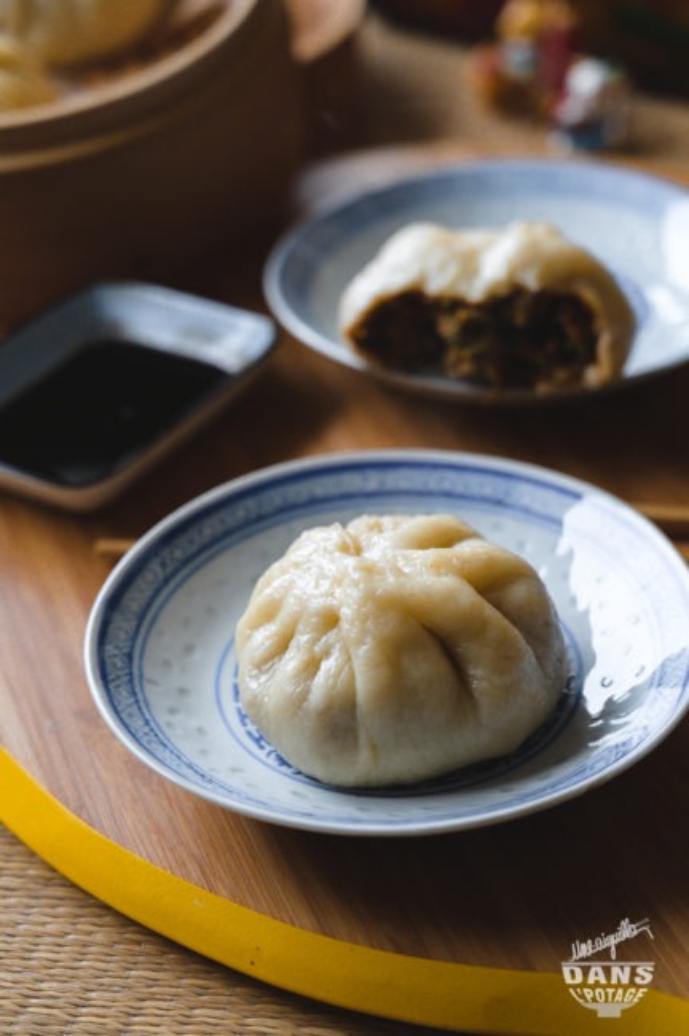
foreground pick, the meat filling at (484, 337) vs the steamed bun at (396, 649): steamed bun
spatial distance the meat filling at (484, 337) to the steamed bun at (396, 649) (millimetres): 186
the meat filling at (484, 337) tip-to-tip length (millimetres): 79
estimated width of the steamed bun at (396, 649) (millimetres): 80
